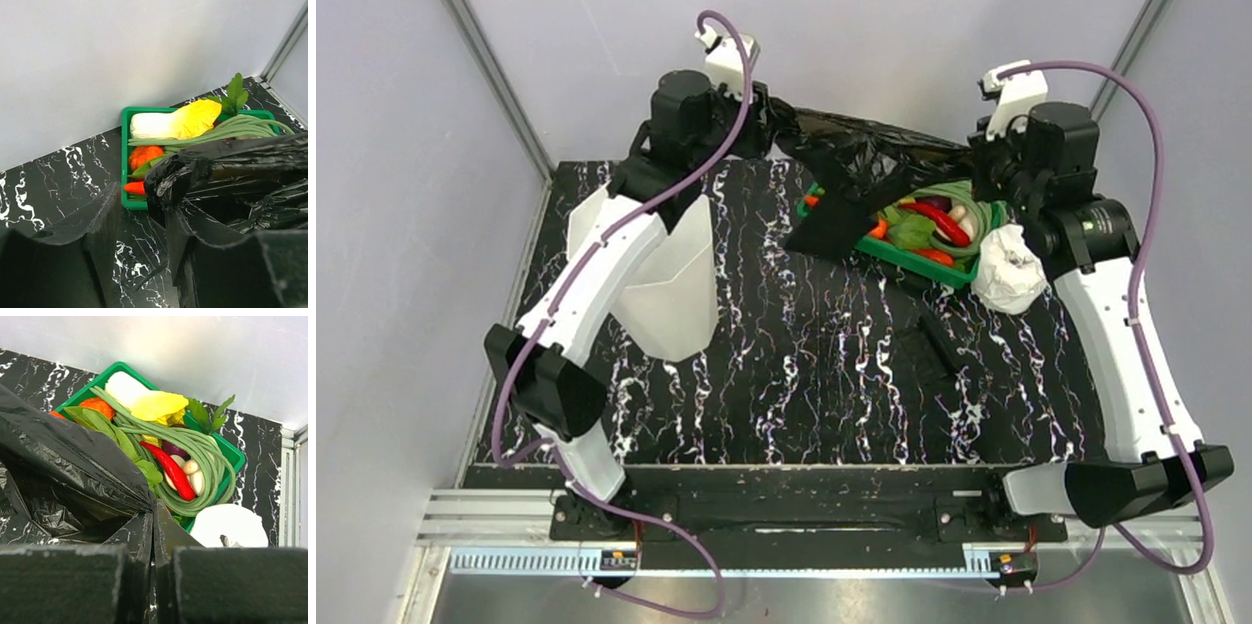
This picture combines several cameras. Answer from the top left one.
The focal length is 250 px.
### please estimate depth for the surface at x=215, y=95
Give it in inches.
28.9

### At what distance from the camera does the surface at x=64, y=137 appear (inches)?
22.2

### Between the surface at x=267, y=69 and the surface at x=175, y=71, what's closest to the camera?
surface at x=175, y=71

